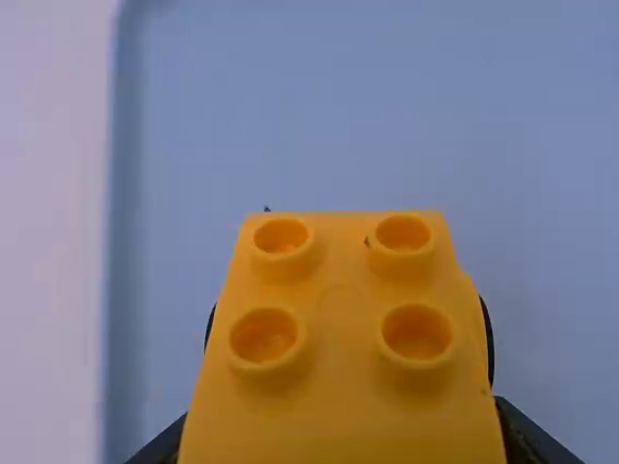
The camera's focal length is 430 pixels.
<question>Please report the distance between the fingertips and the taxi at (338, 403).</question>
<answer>~4.1 cm</answer>
